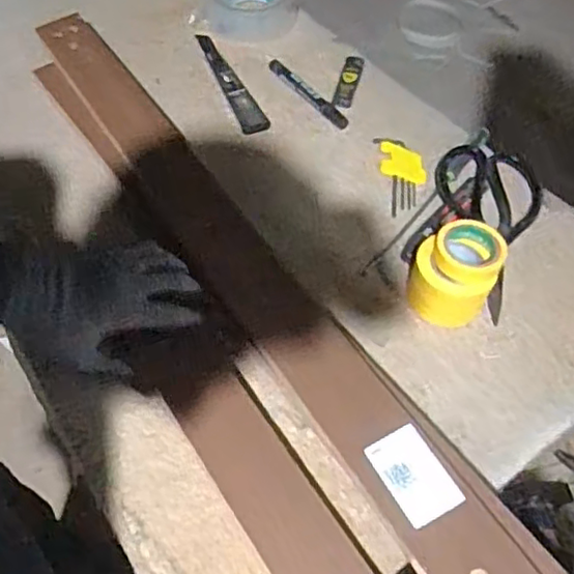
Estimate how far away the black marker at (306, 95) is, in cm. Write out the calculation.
Edges: (270, 60), (346, 126)
Physical size parallel to the image plane ~ 11.5 cm
Size in pixels = sqrt((346 - 270)**2 + (126 - 60)**2) = 101 px
Focal length ~ 650 px
Distance from the camera = focal length * physical size / size in pixels = 650 * 11.5 / 101 = 74.0 cm
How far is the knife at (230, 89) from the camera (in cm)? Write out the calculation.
Edges: (208, 36), (258, 133)
Physical size parallel to the image plane ~ 12.9 cm
Size in pixels = sqrt((258 - 208)**2 + (133 - 36)**2) = 109 px
Distance from the camera = focal length * physical size / size in pixels = 650 * 12.9 / 109 = 76.9 cm
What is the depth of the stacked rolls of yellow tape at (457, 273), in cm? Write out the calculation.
Edges: (456, 219), (456, 328)
Physical size parallel to the image plane ~ 9.4 cm
Size in pixels = 328 - 219 = 109 px
Distance from the camera = focal length * physical size / size in pixels = 650 * 9.4 / 109 = 56.1 cm
